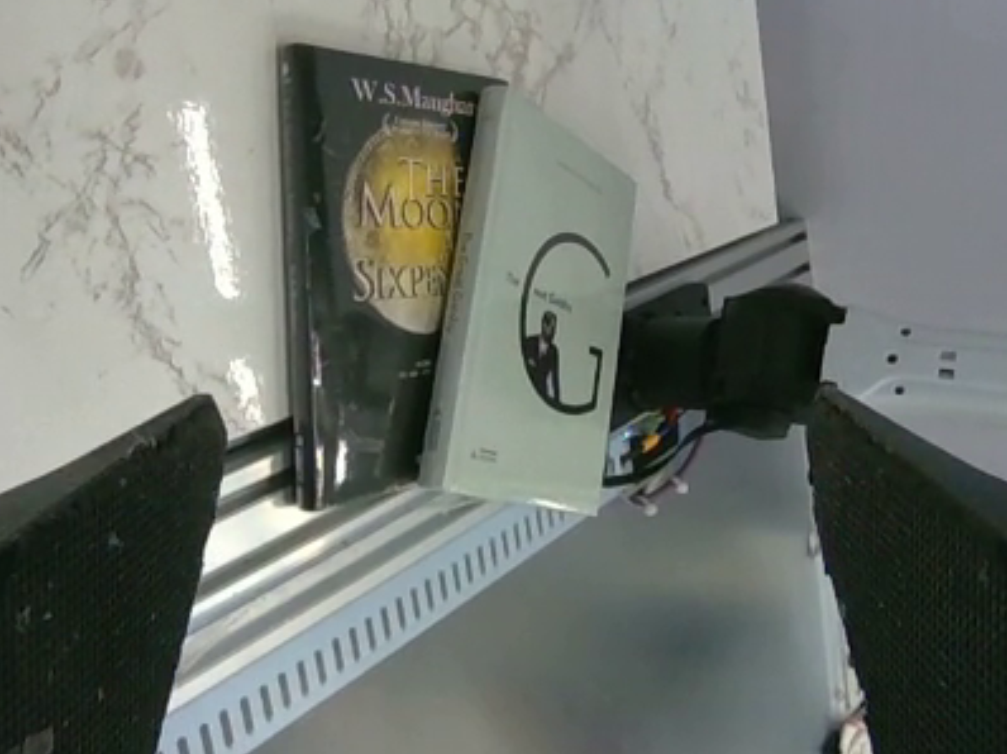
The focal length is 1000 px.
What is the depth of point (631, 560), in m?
0.69
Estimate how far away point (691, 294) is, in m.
0.74
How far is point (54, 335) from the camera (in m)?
0.38
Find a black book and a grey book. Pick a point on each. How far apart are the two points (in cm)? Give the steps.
Black book: pixel (373, 127), depth: about 48.6 cm
Grey book: pixel (547, 211), depth: about 56.3 cm
Offset across the image: about 9.5 cm
Depth offset = 56.3 - 48.6 = 7.7 cm
Total distance = sqrt(offset across the image^2 + depth offset^2) = sqrt(9.5^2 + 7.7^2) = 12.2 cm
